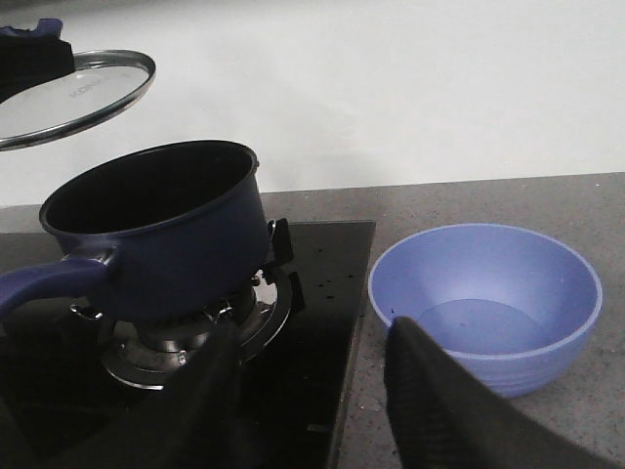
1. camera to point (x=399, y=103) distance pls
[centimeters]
58.4 cm
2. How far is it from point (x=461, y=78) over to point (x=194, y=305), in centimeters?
39.7 cm
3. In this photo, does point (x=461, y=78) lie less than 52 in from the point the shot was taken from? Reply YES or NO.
YES
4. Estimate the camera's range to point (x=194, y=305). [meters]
0.360 m
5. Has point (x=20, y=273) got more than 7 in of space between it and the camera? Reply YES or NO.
YES
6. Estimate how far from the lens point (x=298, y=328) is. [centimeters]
41.9 cm
